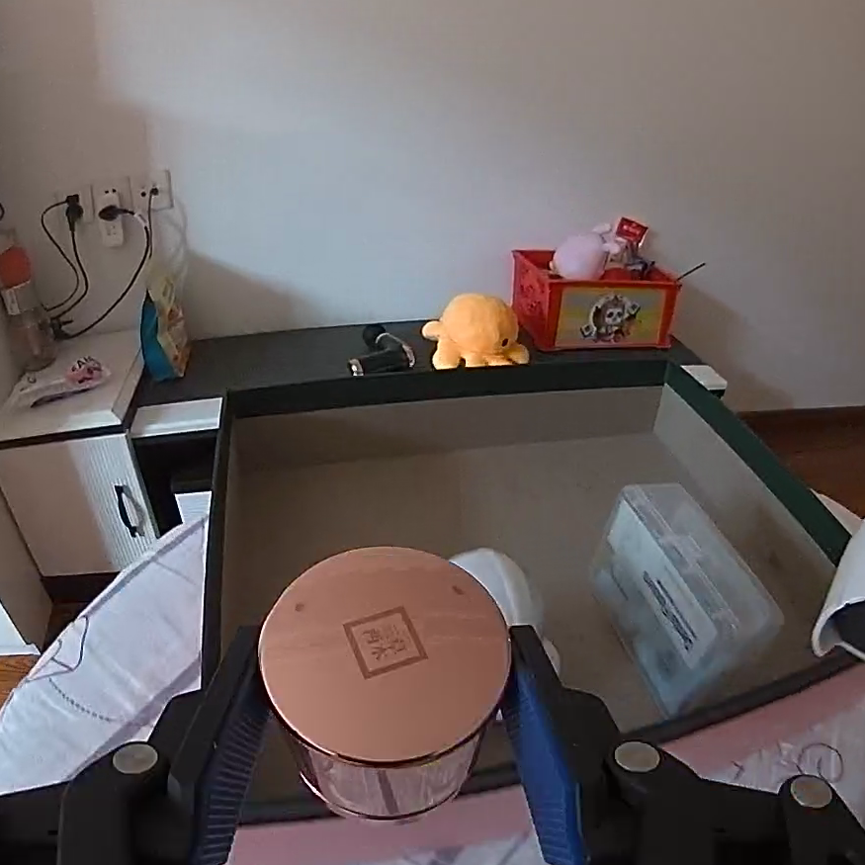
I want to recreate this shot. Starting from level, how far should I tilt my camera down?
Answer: 32°
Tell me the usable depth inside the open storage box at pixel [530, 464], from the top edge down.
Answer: 4.9 centimetres
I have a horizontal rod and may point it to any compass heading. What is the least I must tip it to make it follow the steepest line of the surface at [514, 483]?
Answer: 2°
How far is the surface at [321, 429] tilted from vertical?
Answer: 10°
